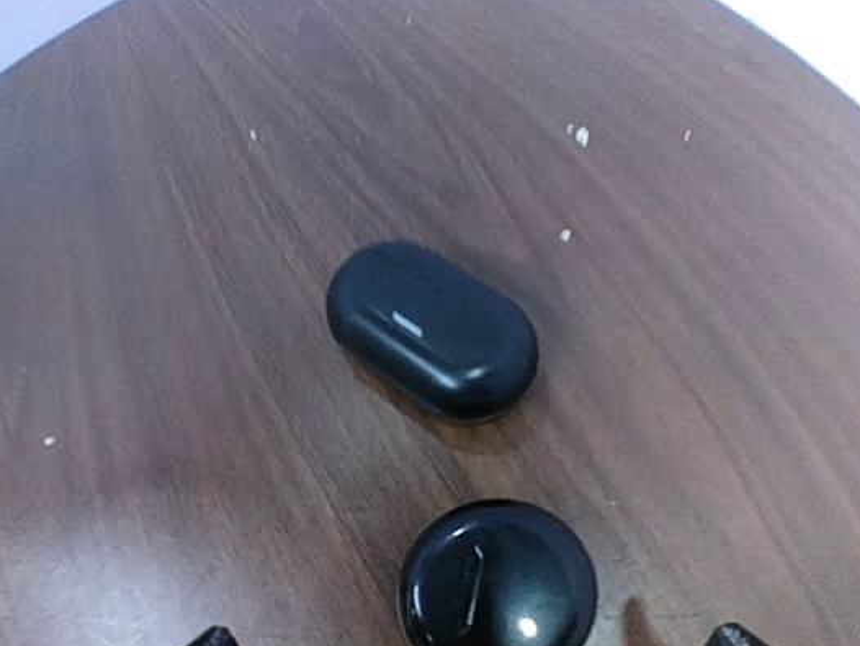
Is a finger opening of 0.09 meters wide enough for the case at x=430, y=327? Yes
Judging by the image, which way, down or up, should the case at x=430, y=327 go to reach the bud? down
